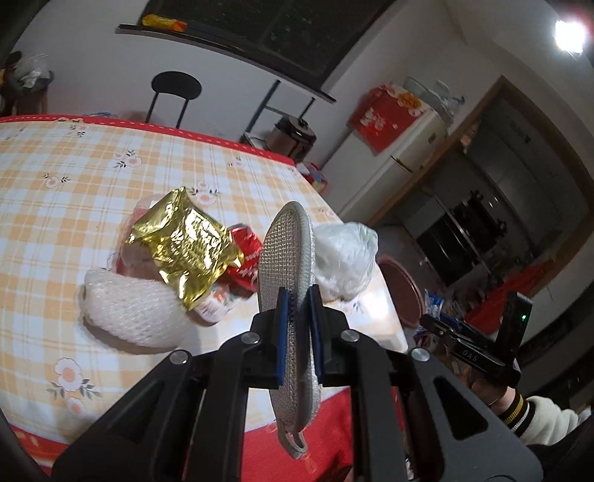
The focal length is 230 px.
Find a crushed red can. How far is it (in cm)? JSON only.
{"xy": [246, 275], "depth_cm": 29.7}
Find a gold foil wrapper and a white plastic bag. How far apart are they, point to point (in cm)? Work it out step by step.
Gold foil wrapper: pixel (192, 250), depth ≈ 24.3 cm
White plastic bag: pixel (345, 248), depth ≈ 38.9 cm
Offset across the image ≈ 20.2 cm
Depth offset = 38.9 - 24.3 = 14.6 cm
Distance = √(offset across the image² + depth offset²) = √(20.2² + 14.6²) = 24.9 cm
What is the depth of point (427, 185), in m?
2.807
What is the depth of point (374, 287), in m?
0.468
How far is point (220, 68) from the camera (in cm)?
97.9
